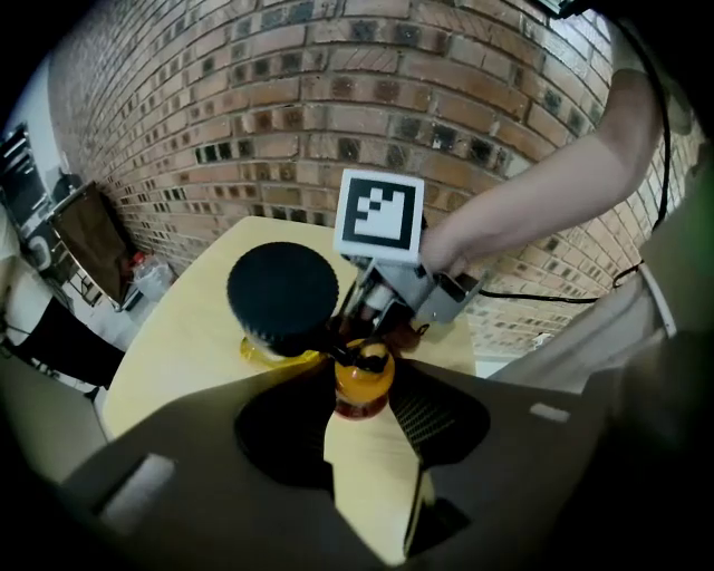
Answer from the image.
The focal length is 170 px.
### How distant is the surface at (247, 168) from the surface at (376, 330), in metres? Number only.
0.496

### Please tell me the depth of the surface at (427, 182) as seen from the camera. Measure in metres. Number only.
0.316

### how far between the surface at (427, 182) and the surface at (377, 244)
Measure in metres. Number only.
0.298

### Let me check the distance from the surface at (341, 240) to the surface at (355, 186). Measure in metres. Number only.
0.043

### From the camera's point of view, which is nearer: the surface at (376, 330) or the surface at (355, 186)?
surface at (355, 186)

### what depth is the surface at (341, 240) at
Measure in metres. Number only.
0.124

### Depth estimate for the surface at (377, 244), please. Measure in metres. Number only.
0.122

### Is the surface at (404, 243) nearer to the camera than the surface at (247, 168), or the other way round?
surface at (404, 243)

